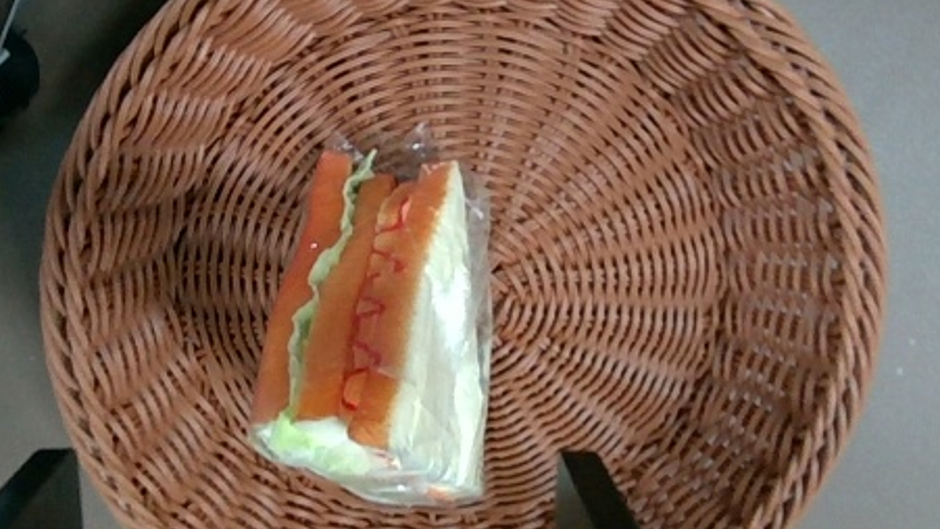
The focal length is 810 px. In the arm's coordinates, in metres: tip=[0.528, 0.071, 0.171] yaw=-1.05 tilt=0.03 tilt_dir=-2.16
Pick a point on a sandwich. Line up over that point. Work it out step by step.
Sandwich: at (376, 330)
Spot straight below the gripper: (334, 369)
Gap right in the picture: about 0.011 m
Gap up in the picture: about 0.007 m
Picture right, in the arm's axes = (cos(yaw), sin(yaw)) = (cos(-1.05), sin(-1.05)) = (0.498, -0.867)
Picture up, in the arm's axes = (-sin(yaw), cos(yaw)) = (0.867, 0.498)
Move = gap right * picture right + gap up * picture up = 0.011 * (0.498, -0.867) + 0.007 * (0.867, 0.498) = (0.012, -0.006) m
New position = tip + move = (0.528, 0.071) + (0.012, -0.006) = (0.540, 0.065) m
Length of the move = sqrt(0.012^2 + (-0.006)^2) = 0.013 m
Lined up before moving (within 0.02 m)? 0.013 < 0.02, so yes
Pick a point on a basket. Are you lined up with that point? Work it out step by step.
Basket: at (693, 238)
Spot straight below the gripper: (334, 369)
Gap right in the picture: about 0.135 m
Gap up in the picture: about 0.009 m
Picture right, in the arm's axes = (cos(yaw), sin(yaw)) = (cos(-1.05), sin(-1.05)) = (0.498, -0.867)
Picture up, in the arm's axes = (-sin(yaw), cos(yaw)) = (0.867, 0.498)
Move = gap right * picture right + gap up * picture up = 0.135 * (0.498, -0.867) + 0.009 * (0.867, 0.498) = (0.075, -0.113) m
New position = tip + move = (0.528, 0.071) + (0.075, -0.113) = (0.603, -0.042) m
Length of the move = sqrt(0.075^2 + (-0.113)^2) = 0.136 m
Lined up (within 0.02 m)? 0.136 >= 0.02, so no
